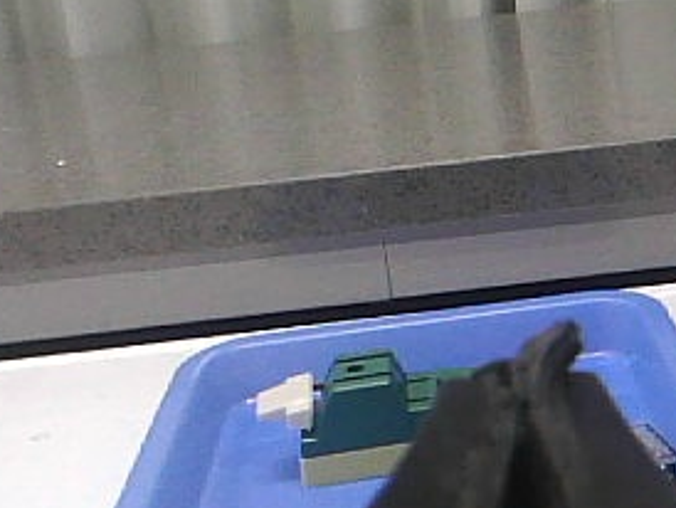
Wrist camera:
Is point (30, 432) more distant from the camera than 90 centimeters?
No.
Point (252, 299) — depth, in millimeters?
789 millimeters.
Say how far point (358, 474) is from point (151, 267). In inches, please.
10.2 inches.
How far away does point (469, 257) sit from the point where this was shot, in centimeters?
76.5 centimeters.
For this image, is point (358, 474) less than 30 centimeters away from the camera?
No.
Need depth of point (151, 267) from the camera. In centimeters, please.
78.2 centimeters.
